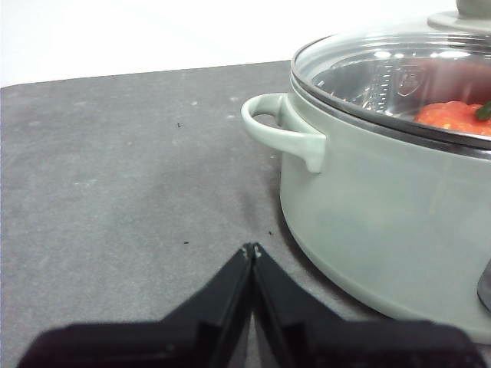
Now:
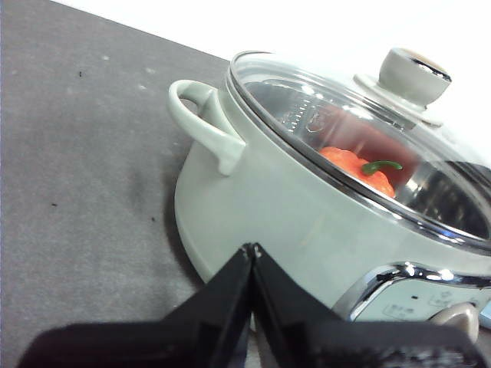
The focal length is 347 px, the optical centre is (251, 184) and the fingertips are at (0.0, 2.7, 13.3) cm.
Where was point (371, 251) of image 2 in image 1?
out of view
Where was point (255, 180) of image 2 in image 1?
[348, 169]
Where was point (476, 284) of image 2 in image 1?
out of view
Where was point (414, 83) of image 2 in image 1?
out of view
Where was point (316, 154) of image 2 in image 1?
[407, 122]
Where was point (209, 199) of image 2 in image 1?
[310, 200]
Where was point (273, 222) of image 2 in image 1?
[382, 205]
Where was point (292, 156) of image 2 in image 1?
[381, 133]
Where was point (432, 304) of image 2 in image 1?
out of view
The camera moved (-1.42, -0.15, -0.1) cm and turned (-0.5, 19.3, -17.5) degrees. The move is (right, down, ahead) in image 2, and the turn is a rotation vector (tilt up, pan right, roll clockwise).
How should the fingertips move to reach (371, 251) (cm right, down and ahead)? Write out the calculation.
Same point in image 1: out of view, so can't triangulate
Depth ≈ 17.7 cm
Right of the camera = (x - centre x) · depth / focal length = (371 - 251) · 17.7 / 347 = 6.1 cm
Down from the camera = (y - centre y) · depth / focal length = (251 - 184) · 17.7 / 347 = 3.4 cm
Offset = (right, down, depth) - fingertips = (6.1, 3.4, 17.7) - (0.0, 2.7, 13.3) = (6.1, 0.7, 4.4) cm
Between the fingers? no
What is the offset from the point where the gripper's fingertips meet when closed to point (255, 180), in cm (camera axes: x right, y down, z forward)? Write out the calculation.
Same point in image 1: (348, 169)
Lens distortion: small
Corrected for the turn = (348, 169) rotated by (0.5, -19.3, 17.5) degrees = (231, 178)
Disparity in x = 231 - 255 = -24 px
Pixels from centre = 231 - 251 = -20 px
Depth = (focal length · move right - pixels from centre · move ahead) / disparity = (347 · (-1.42) - (-20) · (-0.1)) / (-24) = (-492.74 - 2) / (-24) = -494.74 / (-24) = 20.6 cm
Right of the camera = (x - centre x) · depth / focal length = (255 - 251) · 20.6 / 347 = 0.2 cm
Down from the camera = (y - centre y) · depth / focal length = (180 - 184) · 20.6 / 347 = -0.2 cm
Offset = (right, down, depth) - fingertips = (0.2, -0.2, 20.6) - (0.0, 2.7, 13.3) = (0.2, -2.9, 7.3) cm
Between the fingers? no
